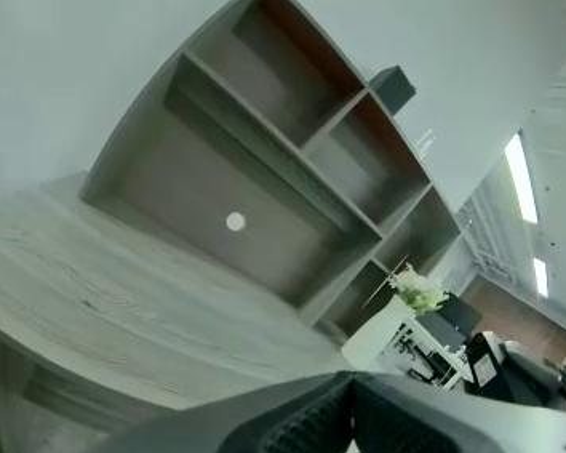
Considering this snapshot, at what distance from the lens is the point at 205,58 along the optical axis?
513 millimetres

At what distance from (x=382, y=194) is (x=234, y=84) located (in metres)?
0.504

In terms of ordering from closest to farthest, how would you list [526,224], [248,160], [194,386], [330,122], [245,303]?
[194,386] → [330,122] → [245,303] → [248,160] → [526,224]

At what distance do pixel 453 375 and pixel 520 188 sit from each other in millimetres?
2003

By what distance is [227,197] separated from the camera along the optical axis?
0.638m

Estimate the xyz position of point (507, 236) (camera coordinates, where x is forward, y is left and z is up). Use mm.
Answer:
(2543, -3225, -49)

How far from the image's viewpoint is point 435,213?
2.302 feet

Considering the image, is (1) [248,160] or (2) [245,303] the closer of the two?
(2) [245,303]

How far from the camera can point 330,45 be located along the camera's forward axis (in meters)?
0.443

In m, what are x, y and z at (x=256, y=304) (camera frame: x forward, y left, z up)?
(0.585, 0.069, -0.189)

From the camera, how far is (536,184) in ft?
5.452

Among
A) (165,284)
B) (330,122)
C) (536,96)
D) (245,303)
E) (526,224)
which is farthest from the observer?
(526,224)

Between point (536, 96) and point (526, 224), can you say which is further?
point (526, 224)

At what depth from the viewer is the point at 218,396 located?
11.07 inches

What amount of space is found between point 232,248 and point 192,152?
0.863 ft

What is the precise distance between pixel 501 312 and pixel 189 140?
530.1cm

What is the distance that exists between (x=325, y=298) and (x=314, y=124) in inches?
18.34

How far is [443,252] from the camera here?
2.225ft

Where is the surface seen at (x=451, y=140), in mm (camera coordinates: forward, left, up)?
(689, -561, 323)

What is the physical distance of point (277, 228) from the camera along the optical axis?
685 millimetres

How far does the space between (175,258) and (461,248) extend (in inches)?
177.70

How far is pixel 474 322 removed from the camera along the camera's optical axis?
1.865 metres

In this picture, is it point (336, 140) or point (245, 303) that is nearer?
point (245, 303)
